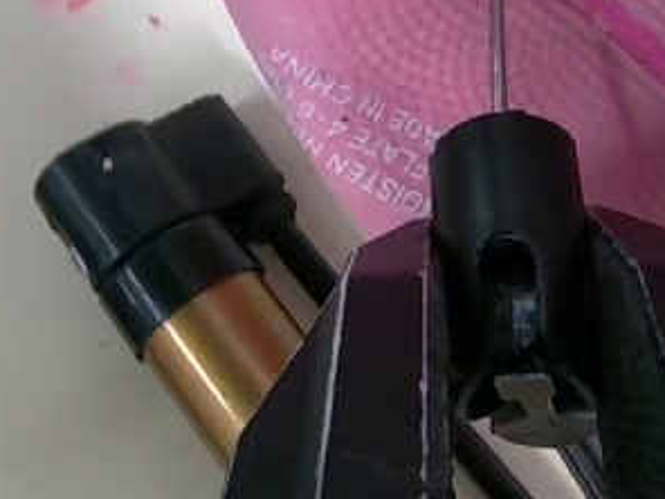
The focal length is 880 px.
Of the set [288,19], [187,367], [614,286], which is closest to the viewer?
[614,286]

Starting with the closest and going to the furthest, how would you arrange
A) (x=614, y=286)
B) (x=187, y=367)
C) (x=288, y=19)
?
1. (x=614, y=286)
2. (x=288, y=19)
3. (x=187, y=367)

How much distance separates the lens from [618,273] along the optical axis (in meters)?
0.081

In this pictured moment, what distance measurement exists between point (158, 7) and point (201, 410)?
9.7 cm

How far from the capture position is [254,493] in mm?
64

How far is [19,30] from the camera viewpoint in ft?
0.732

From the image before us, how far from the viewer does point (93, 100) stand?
216mm

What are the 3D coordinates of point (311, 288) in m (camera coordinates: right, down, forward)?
(-0.004, 0.008, 0.196)

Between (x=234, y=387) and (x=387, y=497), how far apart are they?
4.75 inches

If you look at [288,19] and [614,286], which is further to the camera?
[288,19]

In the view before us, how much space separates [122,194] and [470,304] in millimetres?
114

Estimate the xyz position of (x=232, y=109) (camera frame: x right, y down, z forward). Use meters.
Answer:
(-0.023, -0.033, 0.207)

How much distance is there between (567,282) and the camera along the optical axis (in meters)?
0.088

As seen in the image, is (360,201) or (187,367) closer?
(360,201)

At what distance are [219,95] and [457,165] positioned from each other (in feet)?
0.388

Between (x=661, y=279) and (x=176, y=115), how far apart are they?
0.142 meters

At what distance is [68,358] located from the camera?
21.0cm

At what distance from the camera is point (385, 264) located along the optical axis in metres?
0.085

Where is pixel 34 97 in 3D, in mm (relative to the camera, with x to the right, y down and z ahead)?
(-72, -37, 220)

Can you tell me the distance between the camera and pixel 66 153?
0.621 feet

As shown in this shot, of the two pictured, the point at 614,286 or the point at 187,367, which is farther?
the point at 187,367

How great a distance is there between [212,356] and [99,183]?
1.70 inches

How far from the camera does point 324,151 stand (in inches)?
5.15
